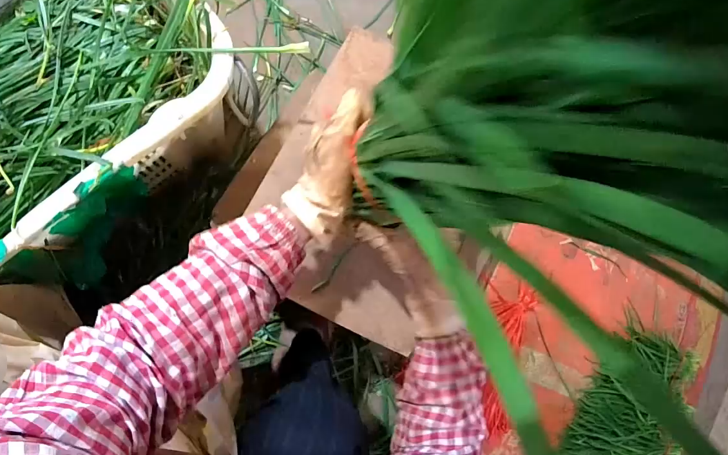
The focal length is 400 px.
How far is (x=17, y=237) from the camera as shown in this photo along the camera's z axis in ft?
0.98

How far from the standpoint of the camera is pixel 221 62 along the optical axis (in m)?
0.37

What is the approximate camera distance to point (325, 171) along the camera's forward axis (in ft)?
1.06

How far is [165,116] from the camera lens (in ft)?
1.15

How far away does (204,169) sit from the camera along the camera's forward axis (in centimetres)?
64.3

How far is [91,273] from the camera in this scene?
513 mm

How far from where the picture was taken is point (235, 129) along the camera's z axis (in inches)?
27.11
